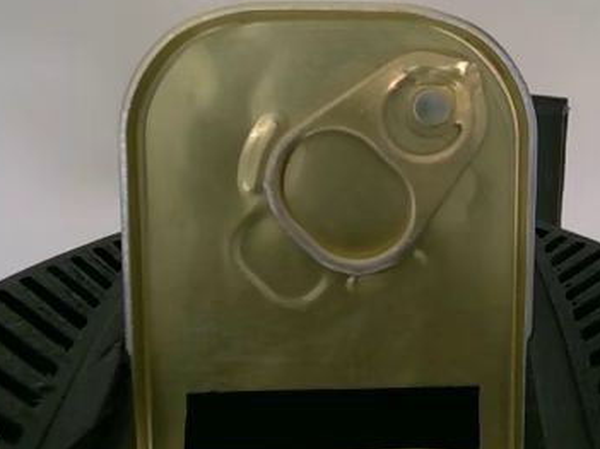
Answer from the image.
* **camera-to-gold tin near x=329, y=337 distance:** 0.093 m
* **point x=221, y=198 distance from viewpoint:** 0.092 m
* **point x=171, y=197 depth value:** 0.092 m
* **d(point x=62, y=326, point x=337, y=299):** 0.038 m
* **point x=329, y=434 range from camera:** 0.094 m
